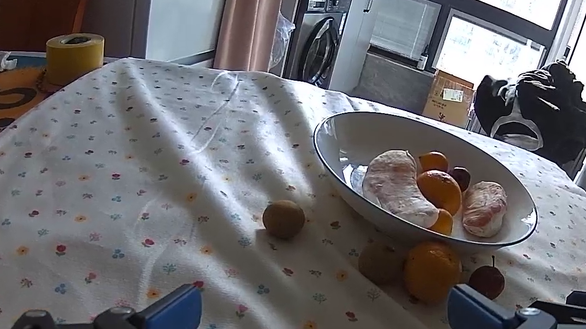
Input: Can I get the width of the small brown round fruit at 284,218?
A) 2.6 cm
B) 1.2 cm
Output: A) 2.6 cm
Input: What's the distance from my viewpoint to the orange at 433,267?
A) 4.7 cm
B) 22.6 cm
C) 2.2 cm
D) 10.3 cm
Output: B) 22.6 cm
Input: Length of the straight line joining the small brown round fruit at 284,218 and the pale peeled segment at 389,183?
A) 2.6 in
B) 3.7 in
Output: B) 3.7 in
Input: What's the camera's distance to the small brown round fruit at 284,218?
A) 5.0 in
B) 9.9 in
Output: B) 9.9 in
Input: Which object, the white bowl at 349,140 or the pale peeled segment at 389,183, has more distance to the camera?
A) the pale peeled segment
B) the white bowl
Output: B) the white bowl
